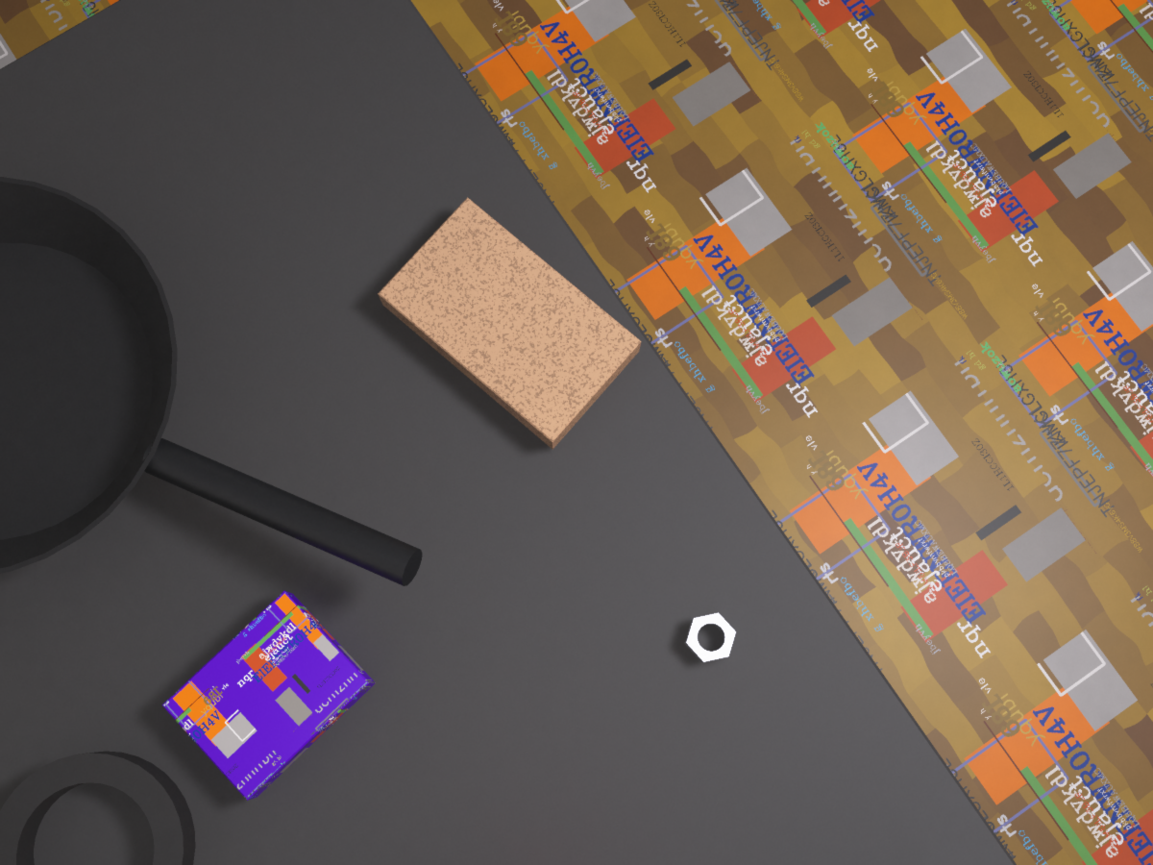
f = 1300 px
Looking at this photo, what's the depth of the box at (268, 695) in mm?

736

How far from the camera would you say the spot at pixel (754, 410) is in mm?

1440

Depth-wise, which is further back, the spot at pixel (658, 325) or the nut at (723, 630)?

spot at pixel (658, 325)

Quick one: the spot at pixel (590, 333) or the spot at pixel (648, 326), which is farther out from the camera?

spot at pixel (648, 326)

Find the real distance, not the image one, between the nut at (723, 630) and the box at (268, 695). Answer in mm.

263

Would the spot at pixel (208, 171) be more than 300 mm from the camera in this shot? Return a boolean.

true

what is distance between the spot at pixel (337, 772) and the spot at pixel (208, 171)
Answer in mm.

381

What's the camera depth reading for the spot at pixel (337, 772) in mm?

753

